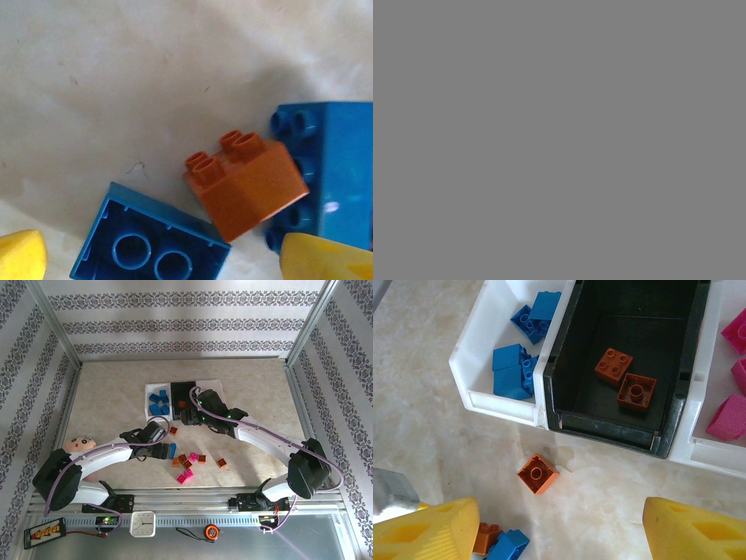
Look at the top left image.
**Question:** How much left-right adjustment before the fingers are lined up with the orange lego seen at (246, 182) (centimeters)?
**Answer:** About 2.6 cm right, I think.

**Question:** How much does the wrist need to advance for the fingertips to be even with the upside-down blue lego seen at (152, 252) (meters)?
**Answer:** 0.008 m or so.

